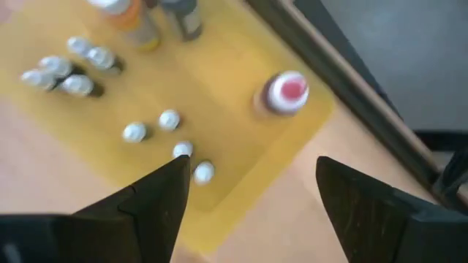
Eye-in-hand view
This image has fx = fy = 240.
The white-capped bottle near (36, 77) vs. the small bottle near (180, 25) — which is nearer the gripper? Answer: Closest is the small bottle.
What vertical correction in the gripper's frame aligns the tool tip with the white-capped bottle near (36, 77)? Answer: In gripper coordinates, the vertical correction needed to align with the white-capped bottle near (36, 77) is 2.7 cm up.
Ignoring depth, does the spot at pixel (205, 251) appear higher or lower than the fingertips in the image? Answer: The spot at pixel (205, 251) is lower in the image.
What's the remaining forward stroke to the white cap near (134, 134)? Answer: The white cap near (134, 134): 11.2 cm.
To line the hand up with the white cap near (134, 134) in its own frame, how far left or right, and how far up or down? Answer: The sideways and vertical offset from the gripper's axis to the white cap near (134, 134) is 10.5 cm left and 2.4 cm down.
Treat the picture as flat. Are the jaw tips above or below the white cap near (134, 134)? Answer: In the picture, the jaw tips are below the white cap near (134, 134).
